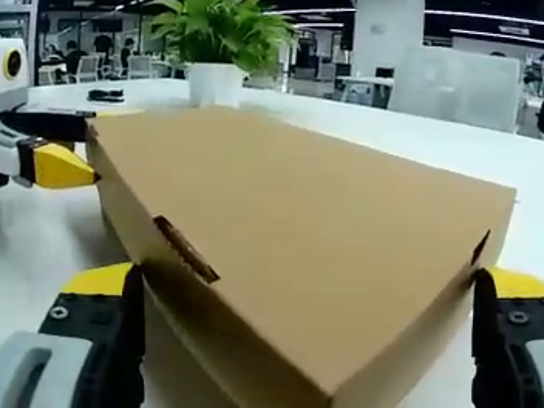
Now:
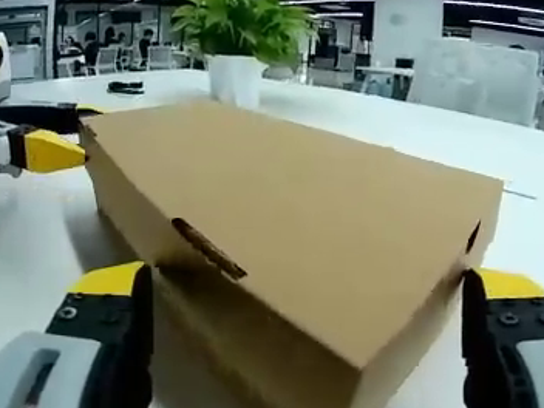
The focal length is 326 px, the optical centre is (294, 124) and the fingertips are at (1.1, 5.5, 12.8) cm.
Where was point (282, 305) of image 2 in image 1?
[256, 321]
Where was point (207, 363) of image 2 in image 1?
[194, 369]
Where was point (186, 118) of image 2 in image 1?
[180, 122]
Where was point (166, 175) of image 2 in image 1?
[157, 179]
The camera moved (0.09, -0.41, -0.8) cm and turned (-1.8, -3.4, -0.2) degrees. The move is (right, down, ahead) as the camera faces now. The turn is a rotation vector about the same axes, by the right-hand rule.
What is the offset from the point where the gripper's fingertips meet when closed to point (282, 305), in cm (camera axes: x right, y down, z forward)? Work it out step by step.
Match in image 1: (256, 321)
Lens distortion: too large to triangulate
Depth ≈ 6.8 cm
Right of the camera ≈ -0.3 cm
Down from the camera ≈ 4.3 cm
From the fingertips = (right, down, depth) − fingertips = (-0.3, 4.3, 6.8) − (1.1, 5.5, 12.8) = (-1.4, -1.2, -6.0) cm
Would the fingertips close on that exact spot? no
